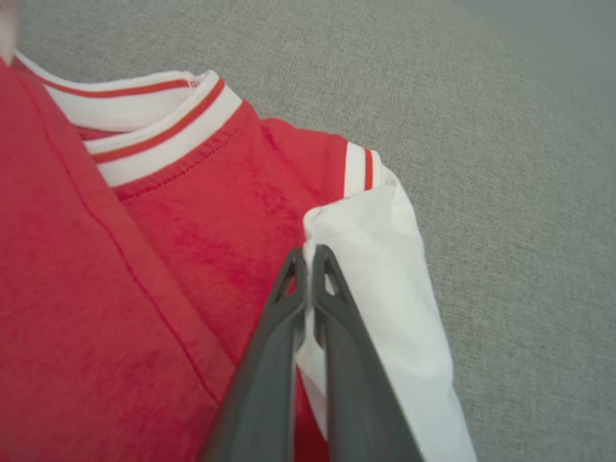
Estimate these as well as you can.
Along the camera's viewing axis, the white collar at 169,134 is 12.1 centimeters out.
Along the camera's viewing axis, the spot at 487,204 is 16.3 centimeters out.
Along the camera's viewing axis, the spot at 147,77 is 13.7 centimeters out.
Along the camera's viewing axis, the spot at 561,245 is 16.4 centimeters out.
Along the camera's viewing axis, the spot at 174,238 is 11.1 centimeters out.
